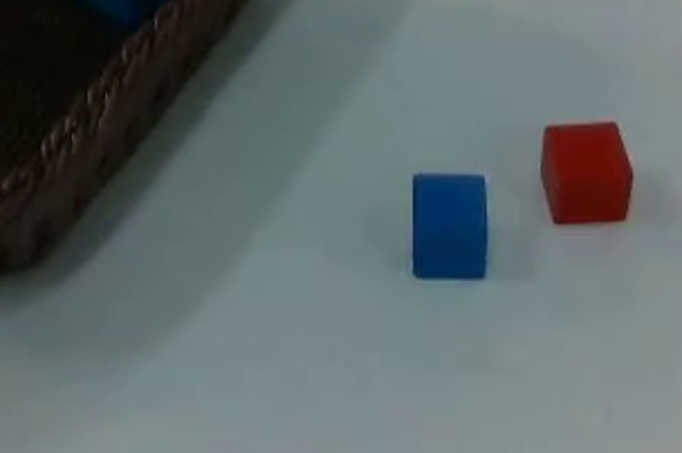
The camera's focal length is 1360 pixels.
Q: will need to grip the small blue block at pixel [447, 202], how wide is it
Measure in cm. Round it.
A: 3
Q: Any idea how wide the small red block at pixel [588, 176] is, in cm? Round it.
A: 3
Q: What's the span of the small blue block at pixel [447, 202] along its longest direction, in cm? Round it.
A: 4
